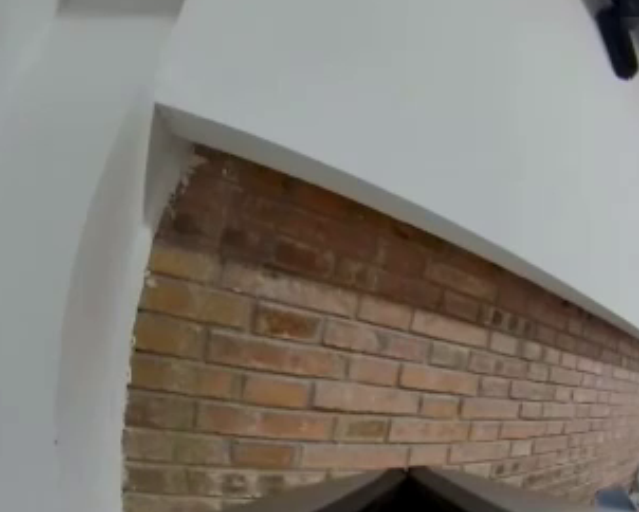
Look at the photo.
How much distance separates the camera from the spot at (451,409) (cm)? 61.5
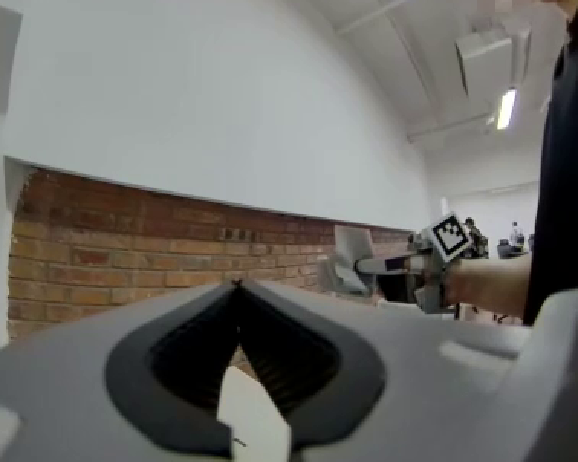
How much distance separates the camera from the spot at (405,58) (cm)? 196.0
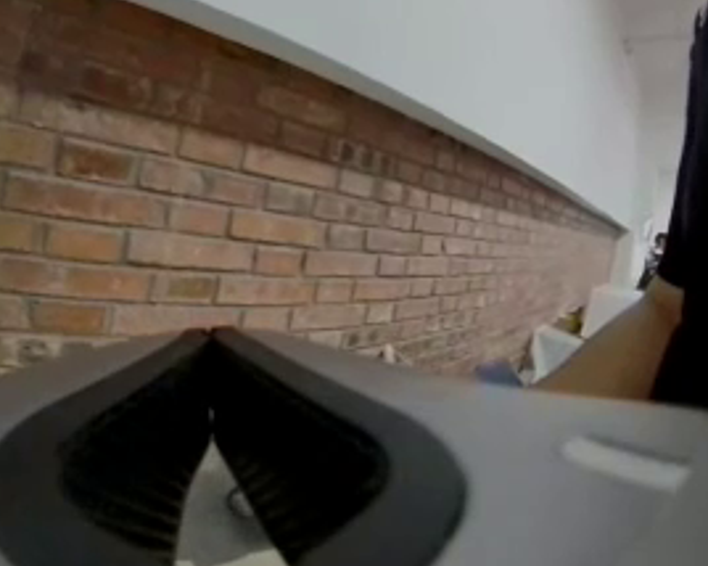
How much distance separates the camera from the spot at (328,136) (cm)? 75.6
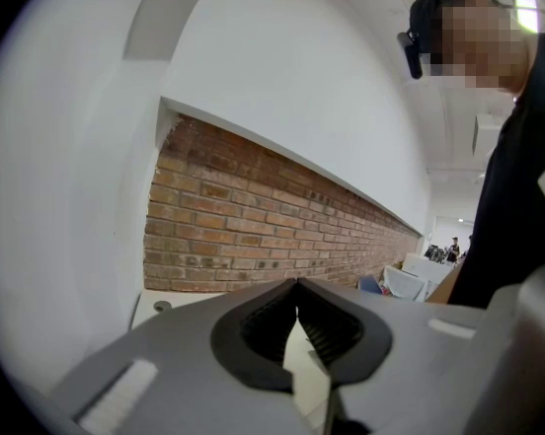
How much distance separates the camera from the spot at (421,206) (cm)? 201.3
